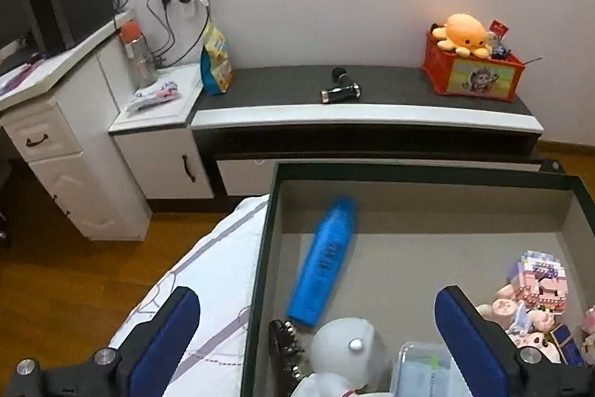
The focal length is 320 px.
Scanning upward from the bottom edge of the image, which of the blue tube or the black hair clip do you hit last?
the blue tube
If the image is read out row by row starting from the top, is the black hair clip reached before the blue tube?
no
